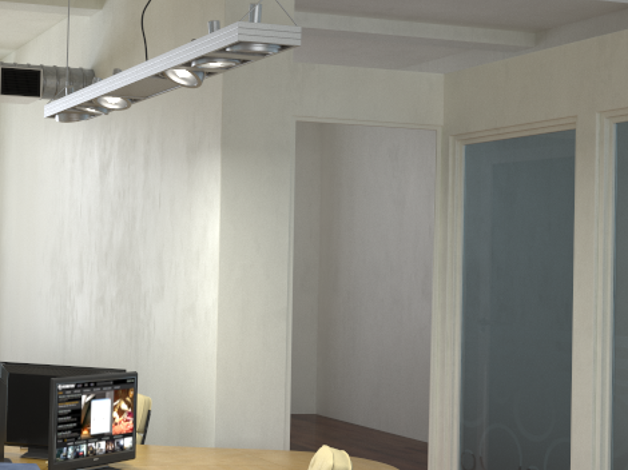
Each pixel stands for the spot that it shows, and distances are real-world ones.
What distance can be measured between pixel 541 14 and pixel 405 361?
4.63 m

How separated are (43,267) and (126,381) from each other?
579 centimetres

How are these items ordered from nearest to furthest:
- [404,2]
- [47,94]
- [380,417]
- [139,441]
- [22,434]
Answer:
[22,434]
[139,441]
[47,94]
[404,2]
[380,417]

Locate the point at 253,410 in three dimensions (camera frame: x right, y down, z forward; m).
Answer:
(-0.43, 1.24, 8.59)

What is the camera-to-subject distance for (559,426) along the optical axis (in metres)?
8.33

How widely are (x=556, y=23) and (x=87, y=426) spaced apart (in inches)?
309

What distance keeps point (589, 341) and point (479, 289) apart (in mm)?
1214

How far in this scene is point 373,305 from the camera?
15.6 m

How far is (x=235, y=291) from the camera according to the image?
336 inches

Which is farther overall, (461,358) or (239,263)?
(461,358)

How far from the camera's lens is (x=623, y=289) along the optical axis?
790 centimetres

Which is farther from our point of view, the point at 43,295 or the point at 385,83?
the point at 43,295

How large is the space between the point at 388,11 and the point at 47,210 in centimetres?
390

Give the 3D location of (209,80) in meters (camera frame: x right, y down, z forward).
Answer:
(-0.75, -1.12, 8.72)

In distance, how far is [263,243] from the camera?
341 inches

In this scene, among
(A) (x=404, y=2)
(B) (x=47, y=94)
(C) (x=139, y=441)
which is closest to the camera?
(C) (x=139, y=441)

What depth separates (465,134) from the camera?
918 centimetres

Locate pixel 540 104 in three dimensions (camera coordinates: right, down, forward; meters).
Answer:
(1.43, -0.86, 8.47)

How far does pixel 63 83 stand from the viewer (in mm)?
10817

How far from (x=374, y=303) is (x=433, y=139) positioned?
89.3 inches

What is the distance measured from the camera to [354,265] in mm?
16004

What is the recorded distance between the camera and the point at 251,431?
28.1 ft

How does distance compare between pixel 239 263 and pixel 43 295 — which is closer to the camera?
pixel 239 263
